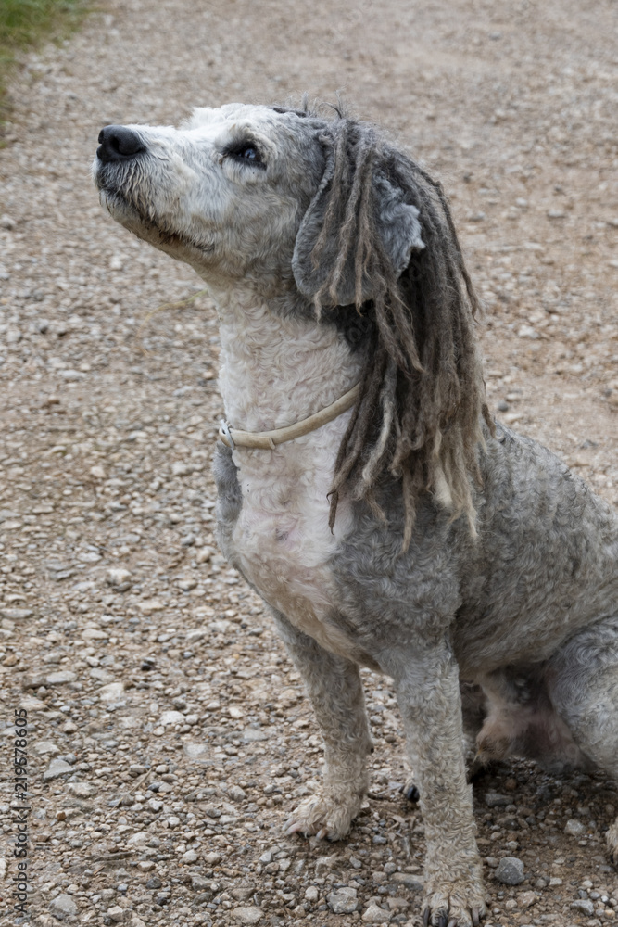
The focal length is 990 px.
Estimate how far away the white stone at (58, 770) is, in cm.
343.8
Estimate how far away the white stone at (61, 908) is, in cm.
290.4
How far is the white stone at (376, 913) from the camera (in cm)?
297.7
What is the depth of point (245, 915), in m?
2.982
